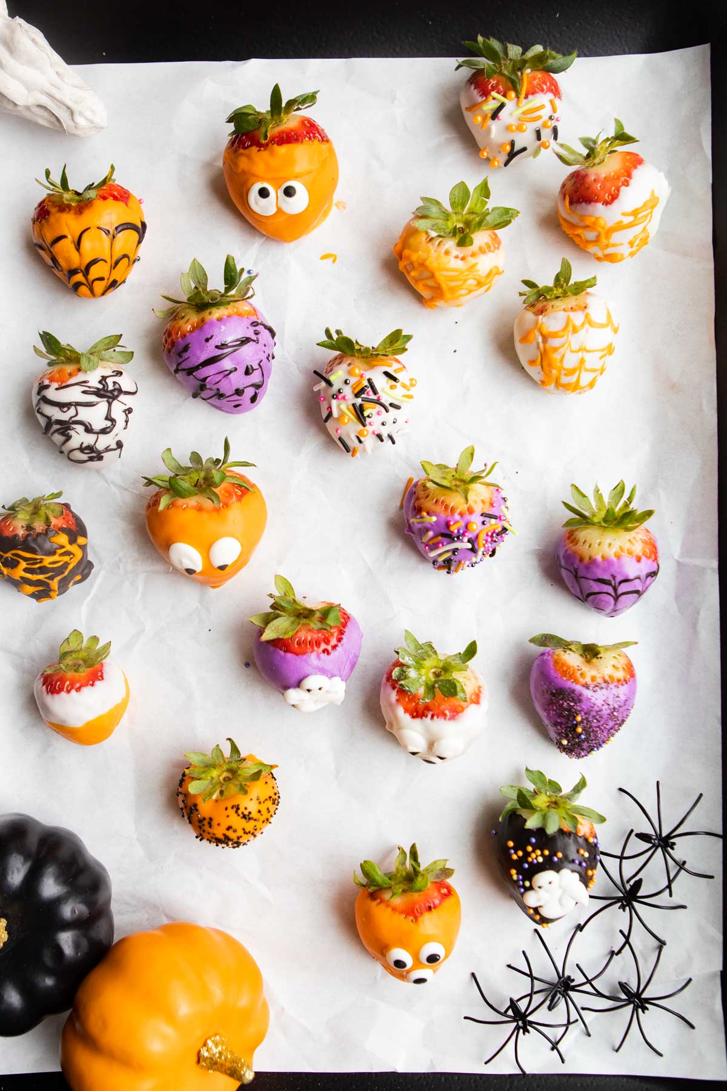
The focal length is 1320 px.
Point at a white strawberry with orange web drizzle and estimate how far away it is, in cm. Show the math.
Location: (610, 196)
Opposite edges: (600, 133), (619, 261)
Size in the image = √((619 − 600)² + (261 − 133)²) = 129 px
Real size ≈ 4.9 cm
Depth = focal length × real size / size in the image = 1320 × 4.9 / 129 = 50.1 cm
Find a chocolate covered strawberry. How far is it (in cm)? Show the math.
Location: (547, 847)
Opposite edges: (541, 773), (553, 920)
Size in the image = √((553 − 541)² + (920 − 773)²) = 147 px
Real size ≈ 5.5 cm
Depth = focal length × real size / size in the image = 1320 × 5.5 / 147 = 49.4 cm
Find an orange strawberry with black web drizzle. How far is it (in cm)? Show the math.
Location: (88, 233)
Opposite edges: (61, 171), (114, 289)
Size in the image = √((114 − 61)² + (289 − 171)²) = 129 px
Real size ≈ 4.9 cm
Depth = focal length × real size / size in the image = 1320 × 4.9 / 129 = 50.1 cm
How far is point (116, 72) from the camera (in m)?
0.52
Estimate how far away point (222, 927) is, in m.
0.51
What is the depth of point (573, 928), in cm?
51.0
